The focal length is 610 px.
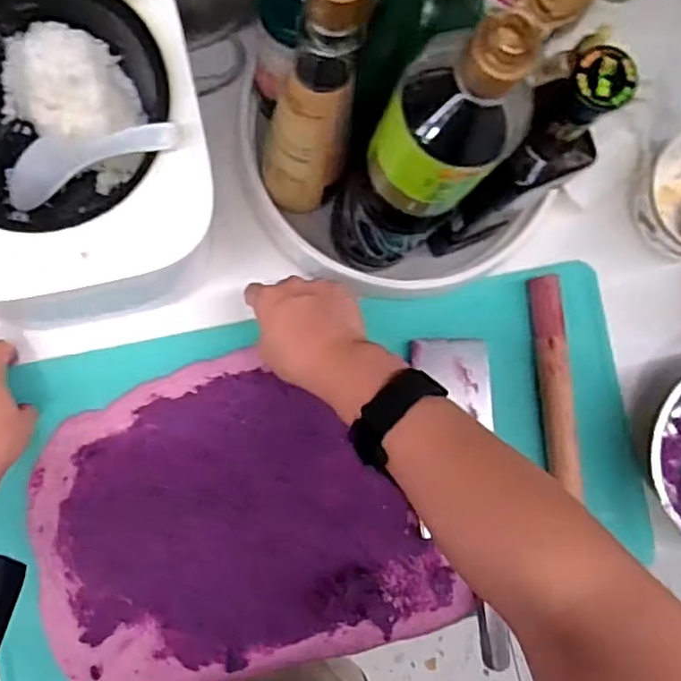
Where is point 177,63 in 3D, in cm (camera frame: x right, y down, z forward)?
(-11.5, -18.3, 44.3)

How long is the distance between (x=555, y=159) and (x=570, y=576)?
11.62 inches

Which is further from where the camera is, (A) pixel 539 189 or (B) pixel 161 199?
(A) pixel 539 189

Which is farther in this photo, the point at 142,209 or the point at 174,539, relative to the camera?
the point at 174,539

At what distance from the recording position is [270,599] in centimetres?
50.2

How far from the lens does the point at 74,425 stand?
512 millimetres

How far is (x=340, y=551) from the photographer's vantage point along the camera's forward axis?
1.726 ft

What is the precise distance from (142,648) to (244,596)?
0.104m

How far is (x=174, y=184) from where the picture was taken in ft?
1.399

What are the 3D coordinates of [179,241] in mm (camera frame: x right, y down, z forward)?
(-113, -65, 423)

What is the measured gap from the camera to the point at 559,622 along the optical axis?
12.04 inches

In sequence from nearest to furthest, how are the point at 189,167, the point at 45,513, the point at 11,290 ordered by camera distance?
the point at 11,290 → the point at 189,167 → the point at 45,513

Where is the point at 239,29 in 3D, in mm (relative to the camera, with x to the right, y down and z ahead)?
(-102, -282, 625)

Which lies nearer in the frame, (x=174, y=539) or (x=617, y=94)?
(x=617, y=94)

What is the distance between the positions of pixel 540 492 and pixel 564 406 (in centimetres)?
28.7

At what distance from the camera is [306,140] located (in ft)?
1.569

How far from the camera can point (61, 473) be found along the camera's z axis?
495 millimetres

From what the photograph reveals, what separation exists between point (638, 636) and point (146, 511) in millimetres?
375

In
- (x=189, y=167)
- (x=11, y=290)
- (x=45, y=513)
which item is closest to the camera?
(x=11, y=290)

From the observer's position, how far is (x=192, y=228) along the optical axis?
0.426m

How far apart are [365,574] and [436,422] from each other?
22.9 centimetres

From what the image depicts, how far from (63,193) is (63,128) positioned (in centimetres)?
4.9

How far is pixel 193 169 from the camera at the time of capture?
0.434 meters
